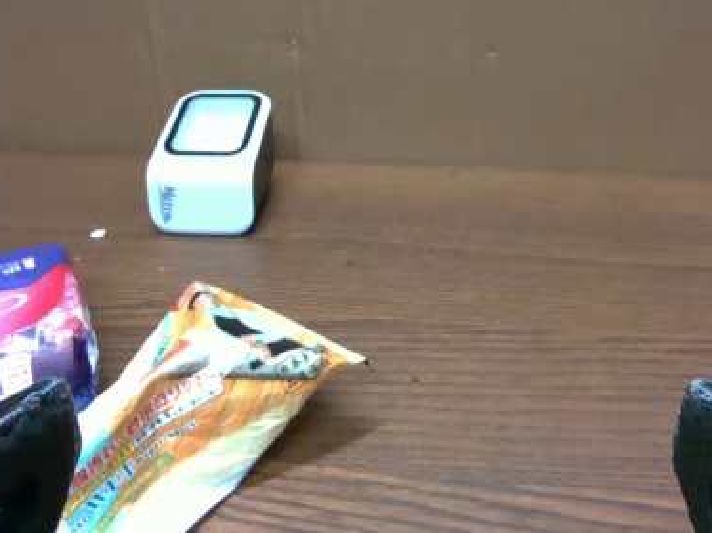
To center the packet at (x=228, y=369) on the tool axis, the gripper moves 7.0cm left and 13.1cm down.
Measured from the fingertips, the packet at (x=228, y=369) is 21.9cm away.
